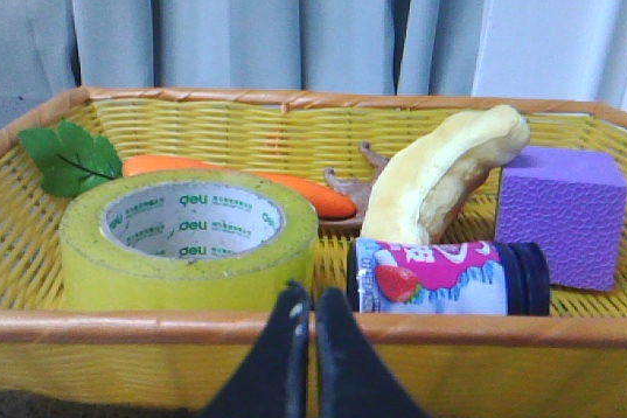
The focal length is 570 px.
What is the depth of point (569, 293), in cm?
30.9
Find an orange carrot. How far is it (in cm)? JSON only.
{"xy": [333, 206], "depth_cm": 35.0}
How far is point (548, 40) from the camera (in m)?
0.591
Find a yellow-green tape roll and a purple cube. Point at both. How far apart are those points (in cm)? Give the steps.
Yellow-green tape roll: at (174, 238), depth ~ 30.2 cm
Purple cube: at (564, 196), depth ~ 29.5 cm
Gap in the image plane ~ 20.3 cm
Depth gap = 30.2 - 29.5 = 0.7 cm
Distance = sqrt(gap in the image plane**2 + depth gap**2) = sqrt(20.3**2 + 0.7**2) = 20.3 cm
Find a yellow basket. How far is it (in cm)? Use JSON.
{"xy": [598, 361], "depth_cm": 17.5}
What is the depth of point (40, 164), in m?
0.320
